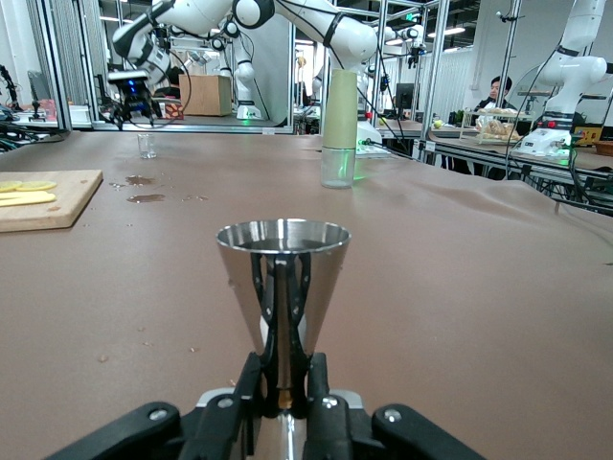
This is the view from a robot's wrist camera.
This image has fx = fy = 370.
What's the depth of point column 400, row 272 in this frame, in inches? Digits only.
16.1

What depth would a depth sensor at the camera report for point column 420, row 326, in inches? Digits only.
12.2

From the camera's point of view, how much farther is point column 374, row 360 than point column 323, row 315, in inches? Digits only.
5.4

